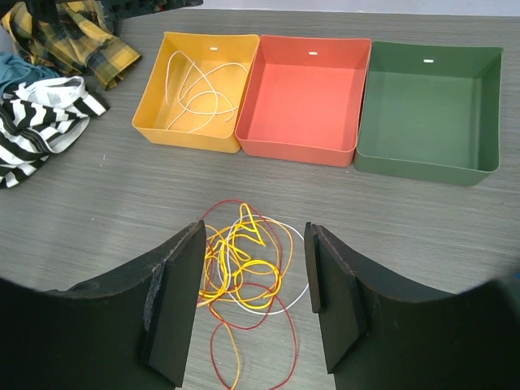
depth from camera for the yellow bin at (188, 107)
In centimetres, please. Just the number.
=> 59.2
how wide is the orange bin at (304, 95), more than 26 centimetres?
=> No.
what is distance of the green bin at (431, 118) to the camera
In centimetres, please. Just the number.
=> 50.5
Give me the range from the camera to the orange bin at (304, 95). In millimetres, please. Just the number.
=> 559
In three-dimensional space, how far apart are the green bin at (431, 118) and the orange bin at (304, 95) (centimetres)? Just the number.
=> 21.0
